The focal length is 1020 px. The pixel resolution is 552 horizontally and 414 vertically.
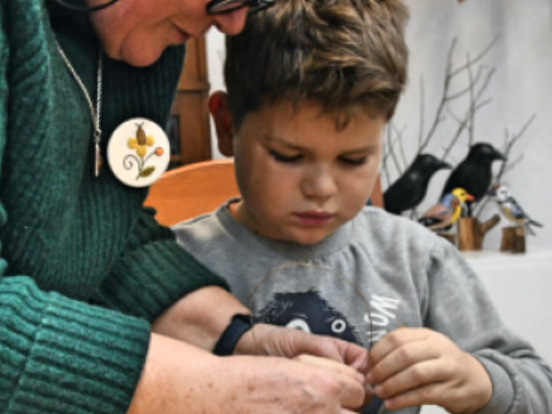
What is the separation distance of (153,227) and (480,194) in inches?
67.6

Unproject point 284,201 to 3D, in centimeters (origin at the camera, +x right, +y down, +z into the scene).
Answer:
(1, 0, 121)

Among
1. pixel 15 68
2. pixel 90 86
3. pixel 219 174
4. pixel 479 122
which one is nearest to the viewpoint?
pixel 15 68

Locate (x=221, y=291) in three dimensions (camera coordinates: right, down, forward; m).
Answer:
(-0.06, 0.09, 1.09)

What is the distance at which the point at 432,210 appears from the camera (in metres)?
2.63

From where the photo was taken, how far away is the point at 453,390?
1073mm

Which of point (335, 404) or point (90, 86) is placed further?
point (90, 86)

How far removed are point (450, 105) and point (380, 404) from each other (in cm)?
176

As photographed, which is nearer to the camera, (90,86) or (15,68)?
(15,68)

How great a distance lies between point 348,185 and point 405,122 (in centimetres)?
171

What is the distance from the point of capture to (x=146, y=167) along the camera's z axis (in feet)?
3.37

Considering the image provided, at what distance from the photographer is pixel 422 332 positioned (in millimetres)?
1089

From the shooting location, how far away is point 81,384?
0.69 meters

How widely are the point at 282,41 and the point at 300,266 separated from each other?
0.28 meters

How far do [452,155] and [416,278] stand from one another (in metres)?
1.62

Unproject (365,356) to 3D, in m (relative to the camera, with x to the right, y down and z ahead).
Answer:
(0.09, 0.16, 1.05)

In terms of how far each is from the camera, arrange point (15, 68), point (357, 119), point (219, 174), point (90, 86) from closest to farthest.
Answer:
point (15, 68), point (90, 86), point (357, 119), point (219, 174)

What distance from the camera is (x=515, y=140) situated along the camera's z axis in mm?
2829

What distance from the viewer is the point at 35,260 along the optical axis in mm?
875

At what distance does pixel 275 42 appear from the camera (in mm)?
1195

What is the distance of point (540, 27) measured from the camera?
9.18 ft

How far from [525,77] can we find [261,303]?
5.85 ft

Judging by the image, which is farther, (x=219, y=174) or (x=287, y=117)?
(x=219, y=174)
